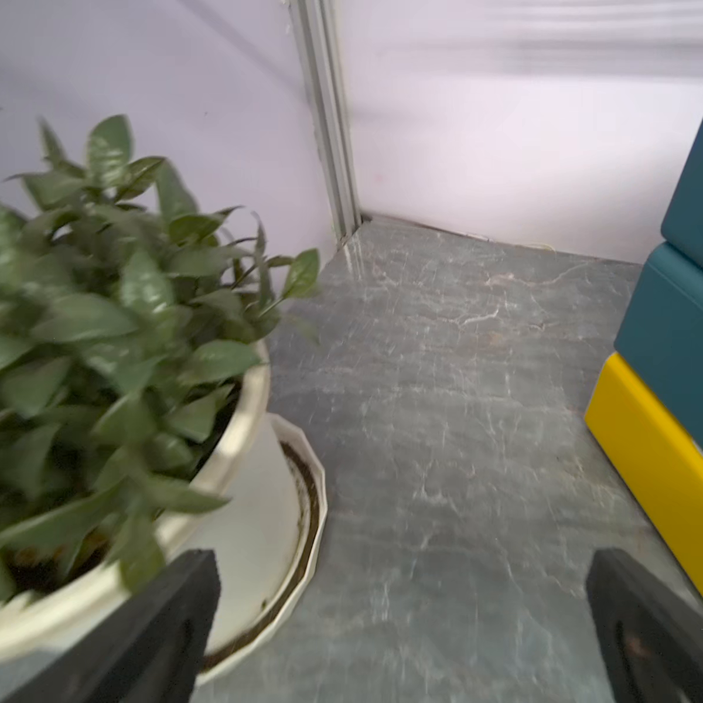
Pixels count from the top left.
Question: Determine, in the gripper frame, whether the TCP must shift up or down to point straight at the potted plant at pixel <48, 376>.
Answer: Move up.

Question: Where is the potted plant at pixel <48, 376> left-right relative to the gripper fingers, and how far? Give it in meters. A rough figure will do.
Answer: About 0.10 meters left.

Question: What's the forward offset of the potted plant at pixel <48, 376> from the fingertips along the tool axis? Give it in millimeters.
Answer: 32 millimeters in the pointing direction.

